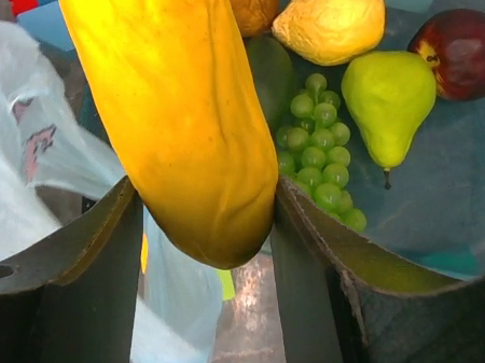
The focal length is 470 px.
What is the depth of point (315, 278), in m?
0.086
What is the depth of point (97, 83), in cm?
11.8
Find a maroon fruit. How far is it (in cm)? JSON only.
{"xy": [467, 51], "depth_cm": 34.4}
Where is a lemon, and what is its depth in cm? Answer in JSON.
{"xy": [329, 18], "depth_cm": 35.1}
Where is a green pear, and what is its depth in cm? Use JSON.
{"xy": [386, 97], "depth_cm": 33.3}
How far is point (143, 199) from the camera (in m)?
0.126
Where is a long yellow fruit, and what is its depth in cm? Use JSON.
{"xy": [157, 55], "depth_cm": 11.4}
